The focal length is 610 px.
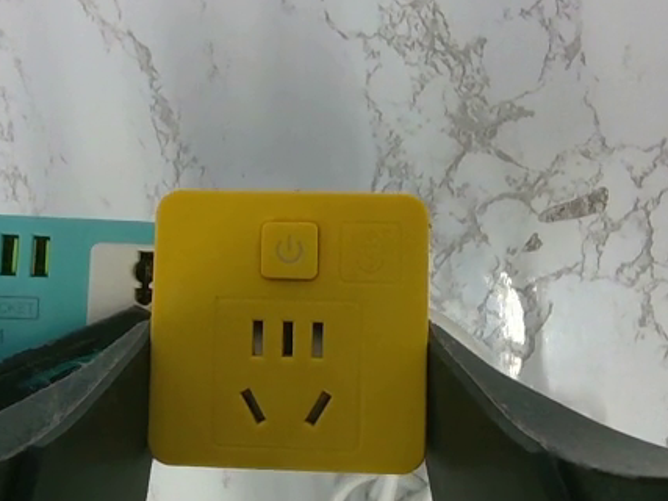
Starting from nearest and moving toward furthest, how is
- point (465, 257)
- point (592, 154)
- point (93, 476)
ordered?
point (93, 476) < point (592, 154) < point (465, 257)

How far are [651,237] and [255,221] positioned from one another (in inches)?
6.65

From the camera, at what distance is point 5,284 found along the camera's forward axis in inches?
6.87

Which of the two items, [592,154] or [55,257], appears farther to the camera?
[592,154]

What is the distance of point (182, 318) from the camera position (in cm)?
12.6

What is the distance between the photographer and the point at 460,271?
0.884 ft

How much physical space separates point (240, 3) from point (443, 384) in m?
0.243

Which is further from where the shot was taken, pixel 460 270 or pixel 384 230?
pixel 460 270

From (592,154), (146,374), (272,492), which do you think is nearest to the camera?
(146,374)

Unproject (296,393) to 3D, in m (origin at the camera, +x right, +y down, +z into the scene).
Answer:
(-0.008, 0.029, 0.125)

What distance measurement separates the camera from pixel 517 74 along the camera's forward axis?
0.799ft

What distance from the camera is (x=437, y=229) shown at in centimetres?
27.1

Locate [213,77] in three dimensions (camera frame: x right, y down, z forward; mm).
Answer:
(-63, -90, 315)

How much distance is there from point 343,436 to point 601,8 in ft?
0.612

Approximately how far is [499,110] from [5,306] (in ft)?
0.635

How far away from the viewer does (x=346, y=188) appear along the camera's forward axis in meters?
0.289

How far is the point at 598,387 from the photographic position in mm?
250

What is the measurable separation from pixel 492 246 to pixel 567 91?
0.220 feet

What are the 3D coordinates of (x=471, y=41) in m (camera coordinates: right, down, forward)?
(0.055, -0.084, 0.250)

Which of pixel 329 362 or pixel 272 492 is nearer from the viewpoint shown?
pixel 329 362

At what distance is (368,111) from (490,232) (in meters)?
0.076

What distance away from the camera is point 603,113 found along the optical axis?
0.232 m

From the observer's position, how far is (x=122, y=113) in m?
0.352
